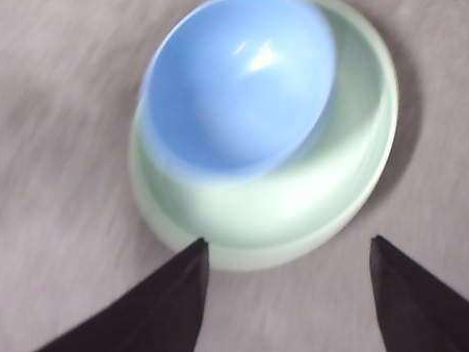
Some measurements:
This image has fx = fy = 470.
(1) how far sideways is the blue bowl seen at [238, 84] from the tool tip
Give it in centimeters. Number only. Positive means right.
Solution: -3.7
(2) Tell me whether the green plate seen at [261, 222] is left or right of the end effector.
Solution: left
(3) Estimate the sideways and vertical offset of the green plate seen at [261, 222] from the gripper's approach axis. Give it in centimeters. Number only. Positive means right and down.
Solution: [-1.8, 9.4]
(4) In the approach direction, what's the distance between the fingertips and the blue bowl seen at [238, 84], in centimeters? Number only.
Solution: 23.7
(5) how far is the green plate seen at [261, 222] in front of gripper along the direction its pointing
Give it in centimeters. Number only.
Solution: 17.0
